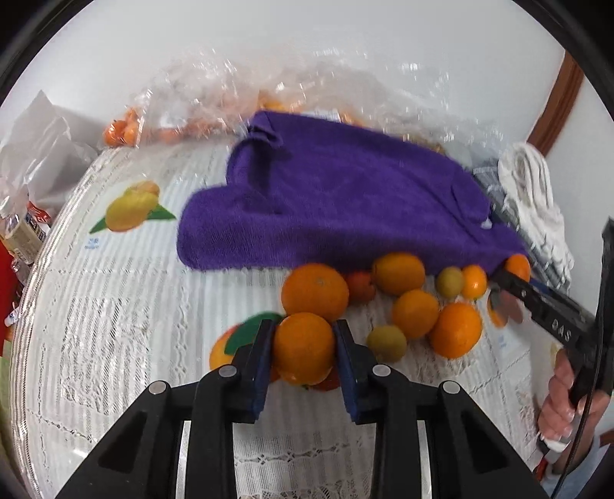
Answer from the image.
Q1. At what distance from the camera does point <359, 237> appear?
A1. ~15.1 cm

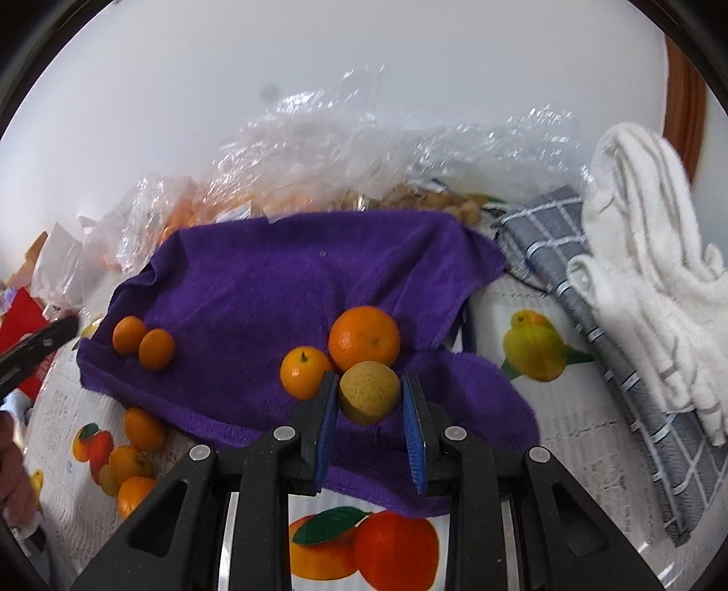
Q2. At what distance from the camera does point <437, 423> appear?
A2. ~8.3 cm

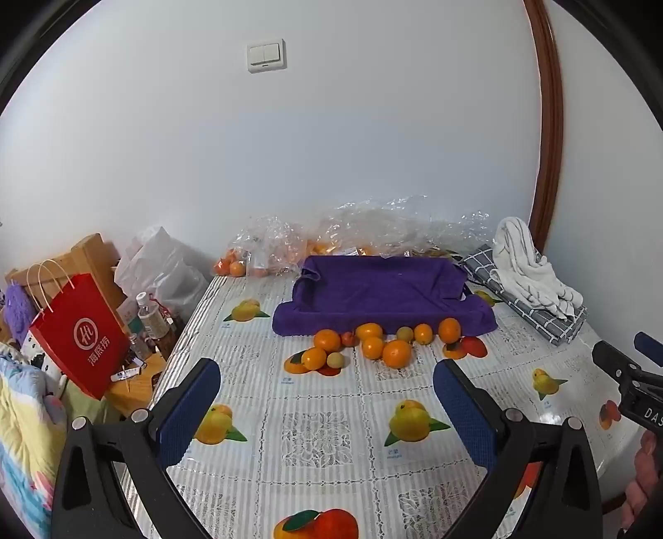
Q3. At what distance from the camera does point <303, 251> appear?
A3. ~56.7 cm

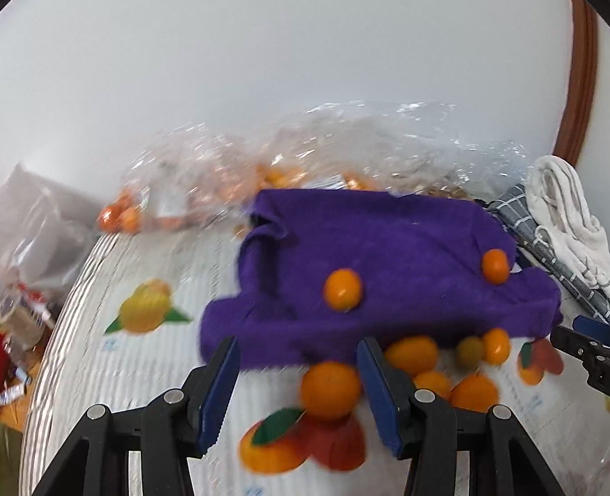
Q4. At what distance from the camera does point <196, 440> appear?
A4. ~5.7 cm

